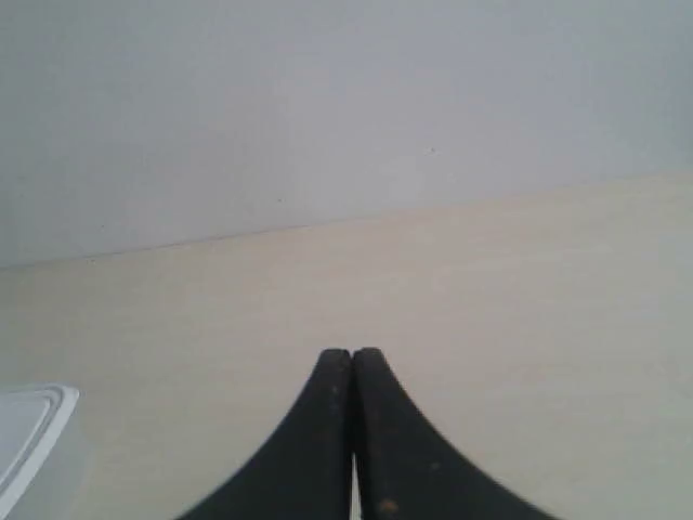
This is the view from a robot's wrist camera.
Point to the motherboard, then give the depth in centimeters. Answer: not visible
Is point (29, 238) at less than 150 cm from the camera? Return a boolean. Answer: true
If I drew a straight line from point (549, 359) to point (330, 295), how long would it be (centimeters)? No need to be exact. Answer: 23 cm
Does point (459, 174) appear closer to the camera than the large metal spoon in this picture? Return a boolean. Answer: not in frame
